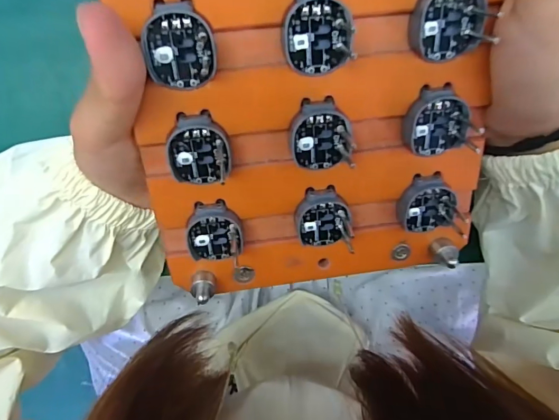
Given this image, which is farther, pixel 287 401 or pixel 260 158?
pixel 287 401

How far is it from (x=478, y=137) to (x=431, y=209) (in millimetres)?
38

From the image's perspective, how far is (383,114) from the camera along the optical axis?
174mm

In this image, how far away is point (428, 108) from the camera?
0.173 m

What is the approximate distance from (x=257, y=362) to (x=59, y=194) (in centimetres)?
25.6

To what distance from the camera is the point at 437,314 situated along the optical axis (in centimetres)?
46.1

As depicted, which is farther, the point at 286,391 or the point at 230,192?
the point at 286,391

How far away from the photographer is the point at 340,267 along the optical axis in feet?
0.686

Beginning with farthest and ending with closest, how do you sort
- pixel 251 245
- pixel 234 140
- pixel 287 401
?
pixel 287 401 > pixel 251 245 > pixel 234 140

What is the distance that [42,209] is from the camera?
197mm

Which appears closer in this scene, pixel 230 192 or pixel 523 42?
pixel 523 42

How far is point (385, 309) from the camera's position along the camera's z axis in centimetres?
44.6

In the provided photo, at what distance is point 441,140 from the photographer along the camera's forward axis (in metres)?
0.180

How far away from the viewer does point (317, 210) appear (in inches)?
7.47

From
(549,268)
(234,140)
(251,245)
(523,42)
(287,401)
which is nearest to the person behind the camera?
(523,42)

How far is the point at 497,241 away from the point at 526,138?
0.081 metres

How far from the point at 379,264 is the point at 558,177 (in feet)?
0.296

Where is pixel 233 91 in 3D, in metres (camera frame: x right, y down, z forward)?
(-0.018, -0.047, 0.162)

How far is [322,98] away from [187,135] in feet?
0.185

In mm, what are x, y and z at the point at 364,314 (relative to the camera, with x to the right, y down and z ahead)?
(95, 116, 458)

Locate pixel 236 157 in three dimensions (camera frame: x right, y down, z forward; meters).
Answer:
(-0.018, -0.023, 0.179)

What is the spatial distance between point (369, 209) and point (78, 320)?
0.183 meters
